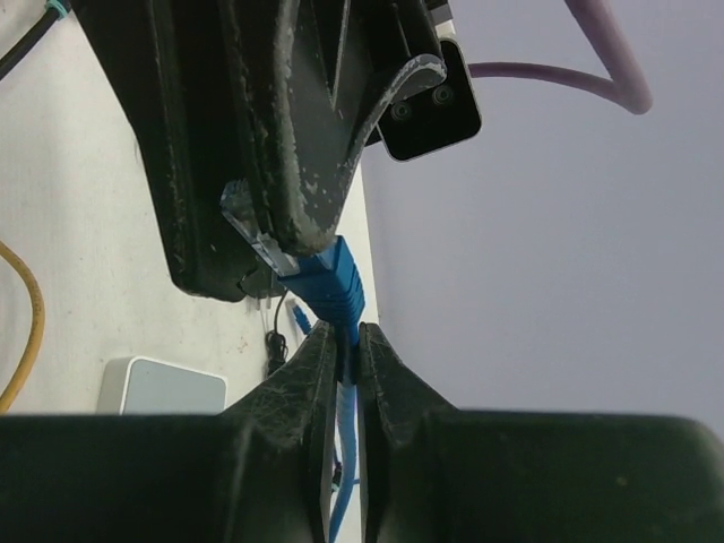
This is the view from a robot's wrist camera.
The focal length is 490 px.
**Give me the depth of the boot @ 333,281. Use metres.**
0.095

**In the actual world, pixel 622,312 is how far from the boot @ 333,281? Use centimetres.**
68.9

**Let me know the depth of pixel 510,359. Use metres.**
0.739

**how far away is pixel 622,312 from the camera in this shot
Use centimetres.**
67.6

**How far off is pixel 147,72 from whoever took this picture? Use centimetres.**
7.9

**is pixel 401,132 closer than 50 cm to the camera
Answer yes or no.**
yes

